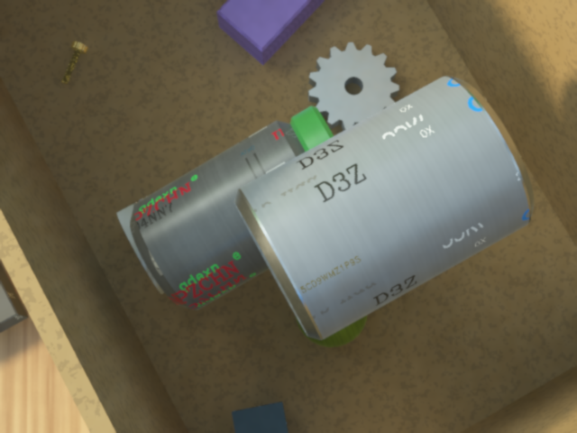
Question: The can @ <388, 205>: how wide (centimeters)? A rough figure will do. Spell it out.
Answer: Seven centimetres.

Question: Between the gear @ <345, 74> and the can @ <388, 205>, what's the distance (centimeters)? A rough figure will do. Spell it out.
Answer: Twenty centimetres.

Question: How big is the can @ <388, 205> along its longest side (centimeters)? A rough figure will do. Spell it out.
Answer: Eleven centimetres.

